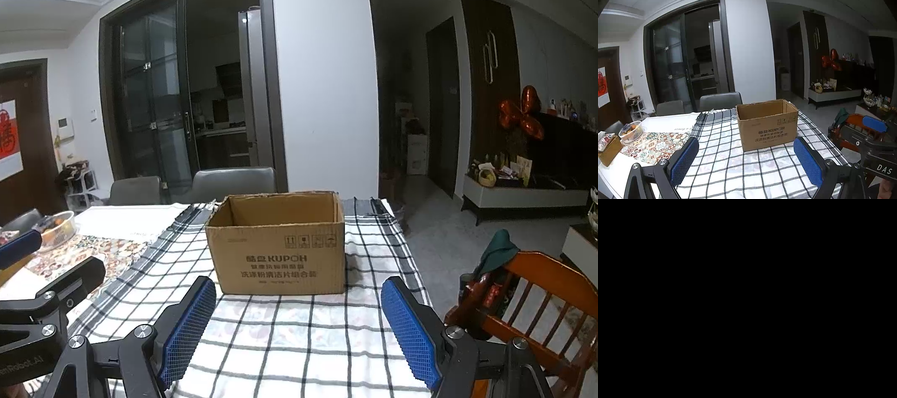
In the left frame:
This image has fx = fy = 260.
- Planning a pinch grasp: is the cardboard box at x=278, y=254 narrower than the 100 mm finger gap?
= no
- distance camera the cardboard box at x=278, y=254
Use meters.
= 0.423
